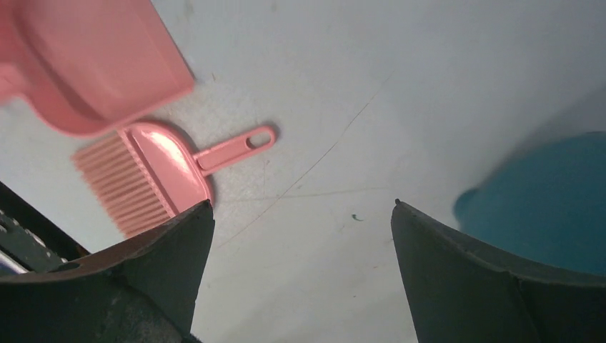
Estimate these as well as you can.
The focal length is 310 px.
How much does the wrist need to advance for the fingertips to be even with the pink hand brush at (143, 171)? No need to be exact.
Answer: 11 cm.
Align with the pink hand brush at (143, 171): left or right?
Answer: Left.
